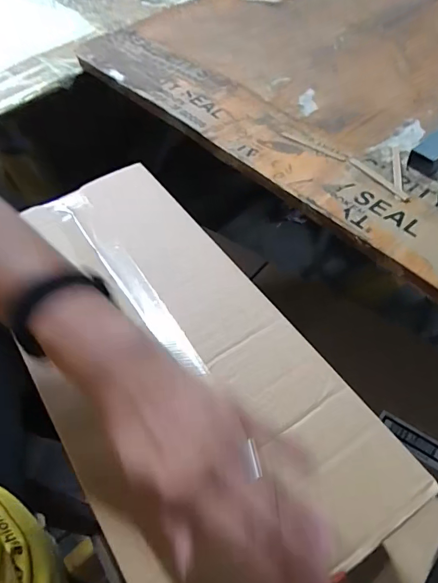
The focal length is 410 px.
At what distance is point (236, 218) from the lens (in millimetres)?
1587

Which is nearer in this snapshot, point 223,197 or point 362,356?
point 362,356

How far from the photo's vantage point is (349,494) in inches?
10.78

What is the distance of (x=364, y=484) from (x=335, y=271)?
3.831 ft

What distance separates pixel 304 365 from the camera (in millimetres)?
346

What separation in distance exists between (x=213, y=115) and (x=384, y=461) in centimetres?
48.6

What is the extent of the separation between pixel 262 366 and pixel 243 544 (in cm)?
16.2

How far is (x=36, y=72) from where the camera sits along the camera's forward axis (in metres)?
0.76

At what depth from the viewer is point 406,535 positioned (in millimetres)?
495

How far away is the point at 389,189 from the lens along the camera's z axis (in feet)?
1.50

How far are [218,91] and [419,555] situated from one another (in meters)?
0.69

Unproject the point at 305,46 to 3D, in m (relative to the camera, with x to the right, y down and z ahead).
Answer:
(0.143, -0.380, 0.690)

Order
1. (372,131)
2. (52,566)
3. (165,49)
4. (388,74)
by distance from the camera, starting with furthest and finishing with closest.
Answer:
(165,49) → (388,74) → (372,131) → (52,566)

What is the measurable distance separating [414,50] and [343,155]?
278 millimetres

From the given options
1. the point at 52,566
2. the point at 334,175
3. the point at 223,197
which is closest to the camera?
the point at 52,566

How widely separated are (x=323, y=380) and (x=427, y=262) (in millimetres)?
166

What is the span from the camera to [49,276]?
0.941ft

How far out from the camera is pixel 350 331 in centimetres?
78.3

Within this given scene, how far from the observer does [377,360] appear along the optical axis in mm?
735

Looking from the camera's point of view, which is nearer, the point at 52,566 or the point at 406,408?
the point at 52,566

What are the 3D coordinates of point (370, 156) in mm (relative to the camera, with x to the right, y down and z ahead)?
(186, -158, 501)

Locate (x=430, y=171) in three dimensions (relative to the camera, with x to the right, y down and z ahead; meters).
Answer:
(0.243, -0.133, 0.464)
